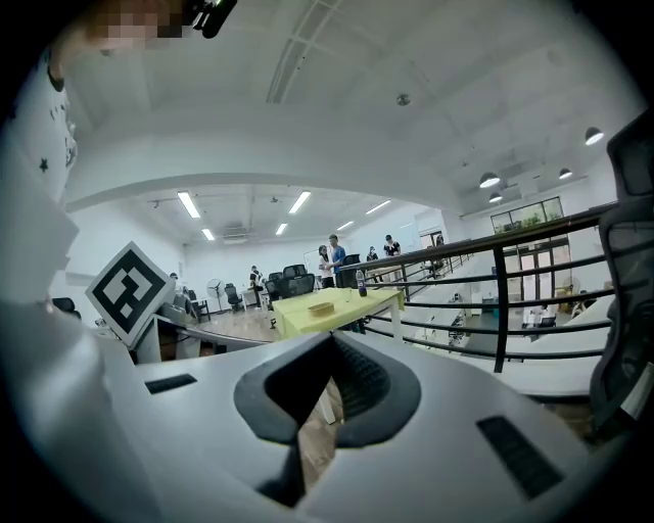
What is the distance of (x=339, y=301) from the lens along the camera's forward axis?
1203mm

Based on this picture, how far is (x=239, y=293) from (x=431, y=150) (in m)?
7.952

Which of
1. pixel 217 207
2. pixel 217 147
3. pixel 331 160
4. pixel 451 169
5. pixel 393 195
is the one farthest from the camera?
pixel 217 207

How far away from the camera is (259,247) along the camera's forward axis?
6385 millimetres

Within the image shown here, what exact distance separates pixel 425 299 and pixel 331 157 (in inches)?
119.22

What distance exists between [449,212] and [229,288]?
905.9 centimetres

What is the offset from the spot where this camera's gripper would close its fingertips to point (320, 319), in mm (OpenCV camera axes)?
(-54, 305, 744)

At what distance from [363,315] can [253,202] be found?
196.28 inches

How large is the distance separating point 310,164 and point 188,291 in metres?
6.745

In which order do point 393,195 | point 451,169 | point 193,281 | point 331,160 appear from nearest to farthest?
point 331,160
point 393,195
point 451,169
point 193,281

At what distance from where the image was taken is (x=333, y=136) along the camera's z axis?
1920mm

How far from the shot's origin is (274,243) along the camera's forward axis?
21.702 ft

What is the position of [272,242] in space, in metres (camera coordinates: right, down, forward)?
(-2.616, -0.661, 6.598)

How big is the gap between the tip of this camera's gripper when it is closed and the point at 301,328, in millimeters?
724

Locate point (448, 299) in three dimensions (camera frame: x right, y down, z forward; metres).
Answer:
(2.724, 0.990, 3.007)

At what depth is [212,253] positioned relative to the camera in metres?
5.582

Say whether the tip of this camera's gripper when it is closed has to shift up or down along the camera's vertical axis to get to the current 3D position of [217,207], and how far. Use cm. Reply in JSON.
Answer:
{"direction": "up", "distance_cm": 162.4}

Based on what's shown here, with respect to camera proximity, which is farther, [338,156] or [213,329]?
[213,329]

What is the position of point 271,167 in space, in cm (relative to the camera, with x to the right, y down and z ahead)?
(-67.3, -102.1, 152.8)

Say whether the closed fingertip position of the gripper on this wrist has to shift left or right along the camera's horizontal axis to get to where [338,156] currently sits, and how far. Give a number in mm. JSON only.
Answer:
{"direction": "right", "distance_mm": 121}

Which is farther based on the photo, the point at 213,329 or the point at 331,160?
the point at 213,329

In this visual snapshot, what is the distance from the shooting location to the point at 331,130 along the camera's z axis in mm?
1886

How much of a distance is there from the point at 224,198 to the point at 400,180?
4.614 meters

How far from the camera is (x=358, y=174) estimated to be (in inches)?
86.42

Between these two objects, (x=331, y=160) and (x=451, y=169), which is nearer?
(x=331, y=160)

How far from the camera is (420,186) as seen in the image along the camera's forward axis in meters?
3.195

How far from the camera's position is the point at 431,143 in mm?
2567
